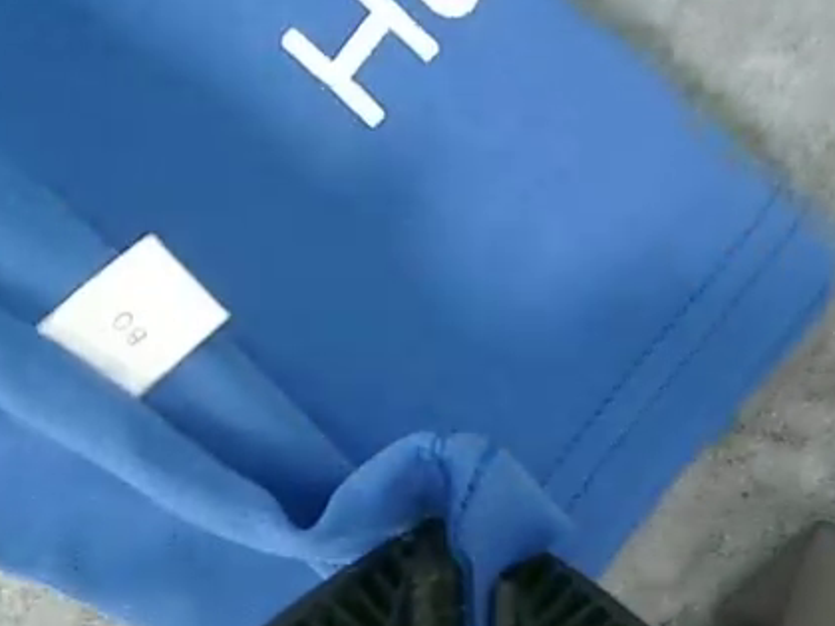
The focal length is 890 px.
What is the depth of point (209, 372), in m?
0.163
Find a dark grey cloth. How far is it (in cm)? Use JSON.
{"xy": [834, 613], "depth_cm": 17.8}
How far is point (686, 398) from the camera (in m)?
0.176
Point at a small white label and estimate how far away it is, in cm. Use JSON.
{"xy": [136, 314], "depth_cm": 15.9}
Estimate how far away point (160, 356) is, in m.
0.161
